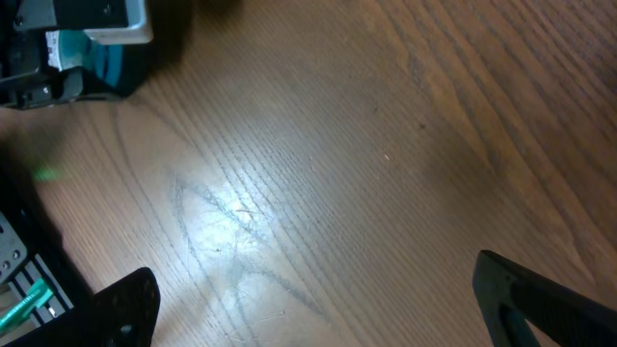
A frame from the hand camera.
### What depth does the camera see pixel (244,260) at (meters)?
roughly 0.288 meters

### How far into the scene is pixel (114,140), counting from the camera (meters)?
roughly 0.313 meters

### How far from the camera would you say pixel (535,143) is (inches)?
roughly 8.8 inches

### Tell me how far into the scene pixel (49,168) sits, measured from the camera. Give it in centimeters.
roughly 33.7 centimeters

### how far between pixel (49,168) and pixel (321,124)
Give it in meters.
roughly 0.304 meters

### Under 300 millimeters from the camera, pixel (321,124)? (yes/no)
yes

